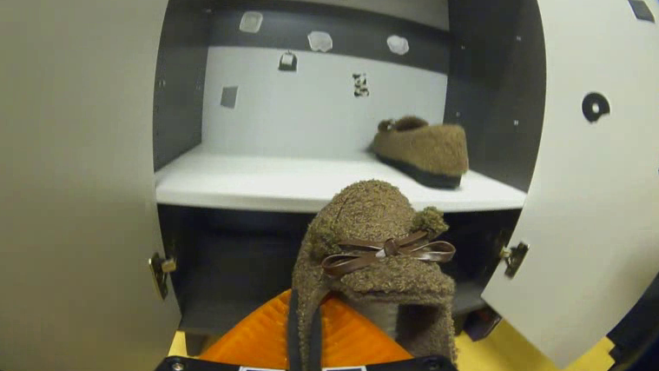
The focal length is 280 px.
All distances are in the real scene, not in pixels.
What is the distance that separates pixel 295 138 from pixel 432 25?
15.50 inches

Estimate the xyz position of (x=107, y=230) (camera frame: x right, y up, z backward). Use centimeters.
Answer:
(-14.5, -3.7, -13.8)

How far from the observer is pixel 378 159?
480 millimetres

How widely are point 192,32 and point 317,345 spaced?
1.362 feet

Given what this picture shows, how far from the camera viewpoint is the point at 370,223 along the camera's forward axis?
0.161m

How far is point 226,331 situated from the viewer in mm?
260

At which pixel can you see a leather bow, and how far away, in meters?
[376, 249], 0.142 meters

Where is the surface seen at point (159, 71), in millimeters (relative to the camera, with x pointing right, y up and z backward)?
(-176, 135, -228)

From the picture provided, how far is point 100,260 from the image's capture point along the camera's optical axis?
0.126 metres

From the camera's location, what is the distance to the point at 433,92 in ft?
1.688

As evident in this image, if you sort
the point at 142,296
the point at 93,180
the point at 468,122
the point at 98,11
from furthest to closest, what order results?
the point at 468,122, the point at 142,296, the point at 93,180, the point at 98,11

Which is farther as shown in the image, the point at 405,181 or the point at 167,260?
the point at 405,181

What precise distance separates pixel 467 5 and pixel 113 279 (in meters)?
0.685

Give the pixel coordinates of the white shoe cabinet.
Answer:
[339, 181]

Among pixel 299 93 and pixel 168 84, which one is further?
pixel 299 93

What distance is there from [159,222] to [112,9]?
8.70 inches

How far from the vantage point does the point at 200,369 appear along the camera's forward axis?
6.1cm

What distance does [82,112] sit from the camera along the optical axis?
0.331 ft

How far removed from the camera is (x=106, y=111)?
4.93 inches
